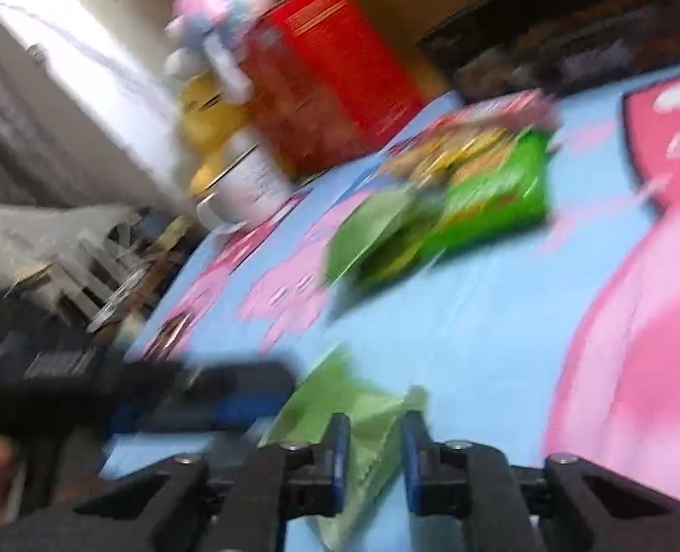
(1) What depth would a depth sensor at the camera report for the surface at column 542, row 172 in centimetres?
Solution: 20.9 cm
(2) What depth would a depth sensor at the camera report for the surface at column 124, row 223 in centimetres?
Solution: 93.6 cm
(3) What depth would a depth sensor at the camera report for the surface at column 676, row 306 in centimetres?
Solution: 12.1 cm
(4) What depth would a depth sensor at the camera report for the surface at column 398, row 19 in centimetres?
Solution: 49.8 cm
